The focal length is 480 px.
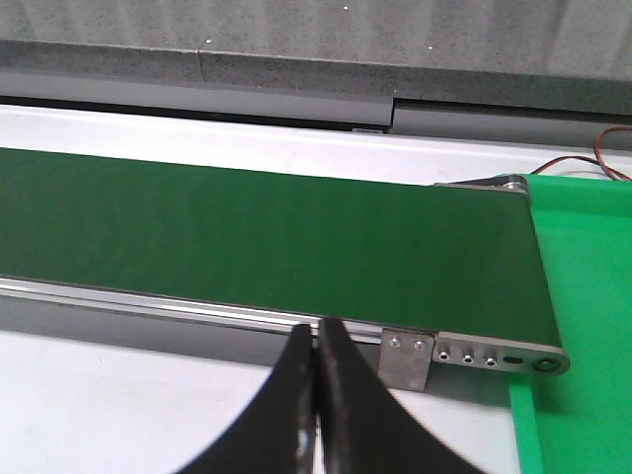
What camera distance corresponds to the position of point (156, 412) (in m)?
0.322

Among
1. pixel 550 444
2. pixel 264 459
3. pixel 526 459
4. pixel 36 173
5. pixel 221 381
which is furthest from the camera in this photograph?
pixel 36 173

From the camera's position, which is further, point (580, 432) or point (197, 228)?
point (197, 228)

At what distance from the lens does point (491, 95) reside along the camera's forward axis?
0.481 meters

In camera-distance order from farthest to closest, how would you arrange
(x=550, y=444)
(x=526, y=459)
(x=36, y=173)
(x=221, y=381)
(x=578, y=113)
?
(x=578, y=113)
(x=36, y=173)
(x=221, y=381)
(x=550, y=444)
(x=526, y=459)

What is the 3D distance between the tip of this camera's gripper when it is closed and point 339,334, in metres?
0.015

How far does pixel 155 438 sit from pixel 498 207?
28.7cm

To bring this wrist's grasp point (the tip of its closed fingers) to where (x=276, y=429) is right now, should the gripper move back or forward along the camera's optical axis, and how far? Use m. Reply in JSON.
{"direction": "back", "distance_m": 0.046}

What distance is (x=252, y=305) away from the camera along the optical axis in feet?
1.009

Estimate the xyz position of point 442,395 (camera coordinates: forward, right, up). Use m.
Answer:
(0.326, 0.083, -0.113)

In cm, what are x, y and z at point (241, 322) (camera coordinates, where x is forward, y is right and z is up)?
(31.2, -5.0, -6.2)

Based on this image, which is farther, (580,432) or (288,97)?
(288,97)

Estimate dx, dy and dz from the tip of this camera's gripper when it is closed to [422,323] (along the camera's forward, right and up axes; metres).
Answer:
(0.176, 0.061, -0.027)

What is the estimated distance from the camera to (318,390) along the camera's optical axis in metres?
0.089

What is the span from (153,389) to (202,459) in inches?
11.72

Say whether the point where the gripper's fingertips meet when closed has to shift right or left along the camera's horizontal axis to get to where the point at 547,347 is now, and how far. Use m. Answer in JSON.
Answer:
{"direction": "right", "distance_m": 0.130}

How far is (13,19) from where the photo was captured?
0.586 meters

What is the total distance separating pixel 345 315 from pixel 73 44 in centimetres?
44.6

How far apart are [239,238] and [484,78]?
11.50 inches

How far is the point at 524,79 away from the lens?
465mm

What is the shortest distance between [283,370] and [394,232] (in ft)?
0.883

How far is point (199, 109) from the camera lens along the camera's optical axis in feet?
1.884

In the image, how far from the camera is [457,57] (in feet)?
1.600

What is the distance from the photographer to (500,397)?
1.058 ft

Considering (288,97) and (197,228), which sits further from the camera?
(288,97)

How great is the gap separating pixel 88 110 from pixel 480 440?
22.08 inches

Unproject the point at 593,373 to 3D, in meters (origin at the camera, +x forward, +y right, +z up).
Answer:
(0.330, 0.185, -0.099)
